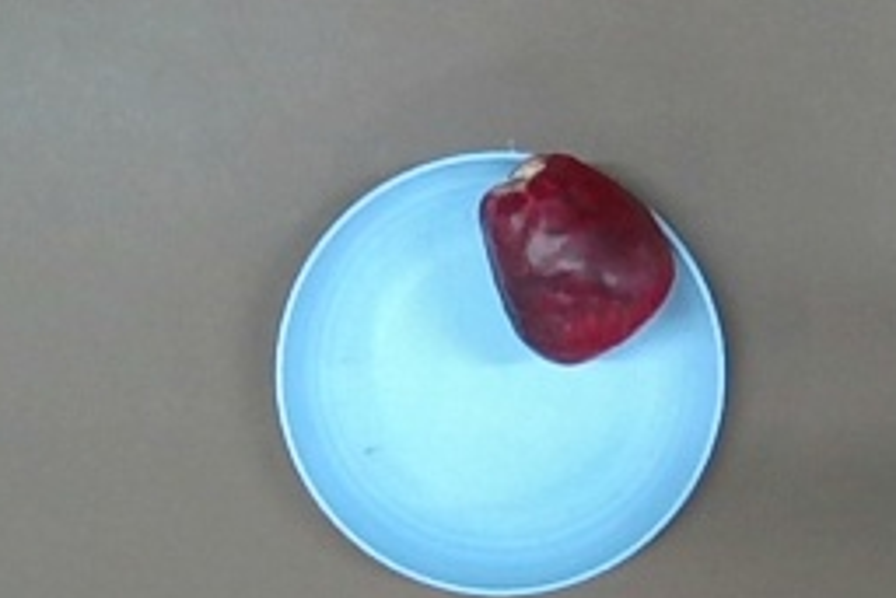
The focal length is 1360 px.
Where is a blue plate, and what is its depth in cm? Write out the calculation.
Pixel: (498, 470)
Edge pixels: (298, 278), (695, 486)
Size in the image = sqrt((695 - 298)^2 + (486 - 278)^2) = 448 px
True size ≈ 20.1 cm
Depth = focal length * true size / size in the image = 1360 * 20.1 / 448 = 61.0 cm
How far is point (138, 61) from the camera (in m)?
0.614
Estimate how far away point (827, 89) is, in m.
0.617
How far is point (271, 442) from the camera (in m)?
0.630
